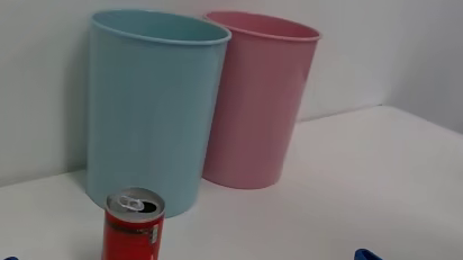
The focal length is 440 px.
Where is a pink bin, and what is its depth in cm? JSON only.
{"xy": [257, 101], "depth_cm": 57.8}
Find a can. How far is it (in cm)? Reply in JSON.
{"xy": [133, 251], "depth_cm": 37.7}
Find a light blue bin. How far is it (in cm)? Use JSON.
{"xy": [154, 113], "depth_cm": 48.1}
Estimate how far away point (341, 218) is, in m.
0.596
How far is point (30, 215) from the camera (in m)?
0.518
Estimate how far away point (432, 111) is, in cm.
121.6
